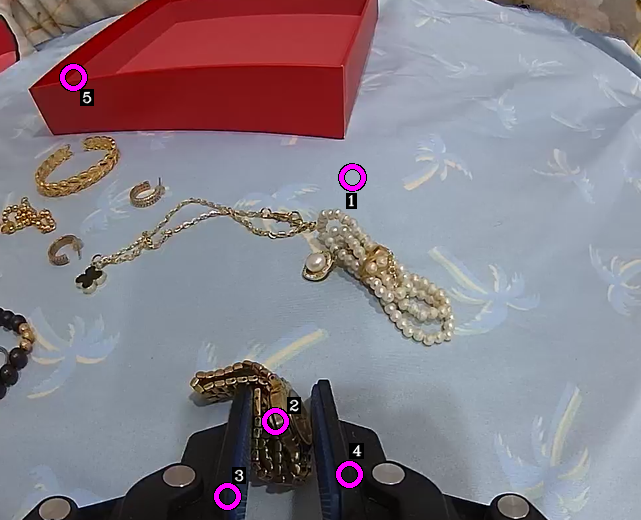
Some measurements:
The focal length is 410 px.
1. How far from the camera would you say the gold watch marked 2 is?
Roughly 10.2 cm from the viewpoint.
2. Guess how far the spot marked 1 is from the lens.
Somewhere near 21.2 cm.
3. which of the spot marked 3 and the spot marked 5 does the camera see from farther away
The spot marked 5 is the farther one.
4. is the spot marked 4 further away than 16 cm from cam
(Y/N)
N.
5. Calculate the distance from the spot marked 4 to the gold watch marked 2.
Roughly 3.1 cm.
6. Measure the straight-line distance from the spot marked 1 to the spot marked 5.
I get 26.4 cm.
